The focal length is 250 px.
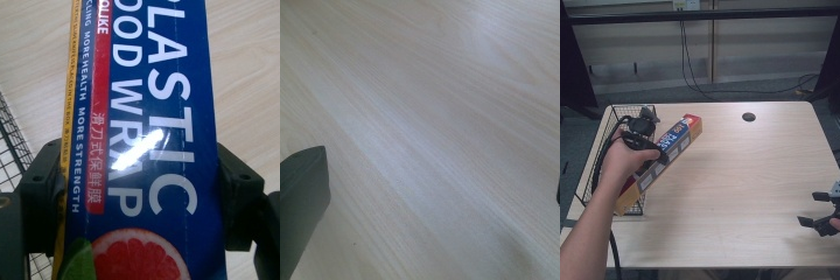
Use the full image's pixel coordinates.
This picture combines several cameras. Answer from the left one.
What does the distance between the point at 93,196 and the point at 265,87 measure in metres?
0.29

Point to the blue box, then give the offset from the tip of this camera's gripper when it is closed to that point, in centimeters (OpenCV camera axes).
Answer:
(149, 117), offset (0.9, -1.5, -2.9)

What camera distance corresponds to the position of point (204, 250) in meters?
0.08

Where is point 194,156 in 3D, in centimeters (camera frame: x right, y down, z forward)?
(1.7, 0.5, 8.4)

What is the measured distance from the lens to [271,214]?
0.07 metres

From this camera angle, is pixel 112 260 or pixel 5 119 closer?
pixel 112 260

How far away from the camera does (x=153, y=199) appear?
0.08 m

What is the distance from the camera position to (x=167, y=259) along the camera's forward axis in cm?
7.3

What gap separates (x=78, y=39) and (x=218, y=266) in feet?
0.28

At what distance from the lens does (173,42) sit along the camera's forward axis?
95mm

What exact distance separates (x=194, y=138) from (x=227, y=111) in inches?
8.72

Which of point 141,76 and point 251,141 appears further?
point 251,141

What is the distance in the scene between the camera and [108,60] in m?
0.09

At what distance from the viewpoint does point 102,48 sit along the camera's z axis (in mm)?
88

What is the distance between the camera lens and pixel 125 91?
0.279 ft

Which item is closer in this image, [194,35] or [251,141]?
[194,35]

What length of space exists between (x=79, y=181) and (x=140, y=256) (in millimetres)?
27

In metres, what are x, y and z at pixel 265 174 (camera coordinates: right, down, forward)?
(0.135, 0.038, 0.295)
